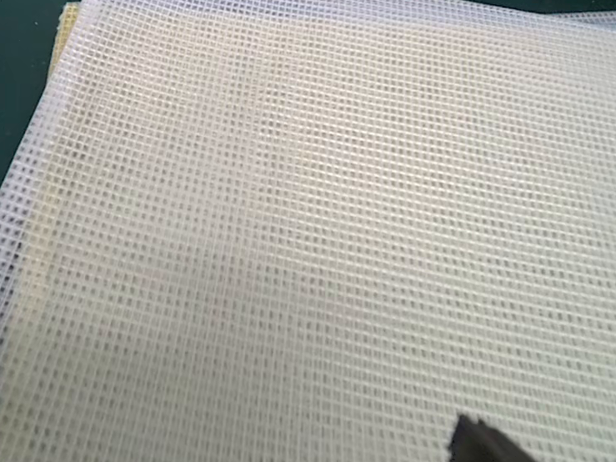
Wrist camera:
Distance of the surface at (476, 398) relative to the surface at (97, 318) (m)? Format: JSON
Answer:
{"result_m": 0.104}
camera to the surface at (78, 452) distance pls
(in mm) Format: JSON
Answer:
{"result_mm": 142}
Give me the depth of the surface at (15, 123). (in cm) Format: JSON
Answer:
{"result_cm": 18.2}
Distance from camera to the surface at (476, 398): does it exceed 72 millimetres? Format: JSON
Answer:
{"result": true}
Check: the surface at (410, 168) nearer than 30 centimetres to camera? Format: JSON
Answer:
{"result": true}
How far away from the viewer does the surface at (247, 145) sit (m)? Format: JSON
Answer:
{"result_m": 0.192}
